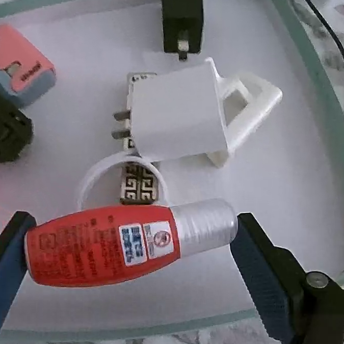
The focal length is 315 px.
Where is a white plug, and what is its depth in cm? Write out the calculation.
Pixel: (180, 114)
Edge pixels: (202, 155), (207, 58)
Apparent size = sqrt((207 - 202)^2 + (155 - 58)^2) = 97 px
Physical size: about 4.6 cm
Depth = focal length * physical size / apparent size = 315 * 4.6 / 97 = 14.9 cm
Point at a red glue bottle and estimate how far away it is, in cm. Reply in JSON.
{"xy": [114, 247], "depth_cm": 9.6}
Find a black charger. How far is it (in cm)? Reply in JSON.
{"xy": [180, 7], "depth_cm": 18.5}
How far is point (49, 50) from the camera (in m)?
0.228
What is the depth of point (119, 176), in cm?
18.1
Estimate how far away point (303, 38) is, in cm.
18.4
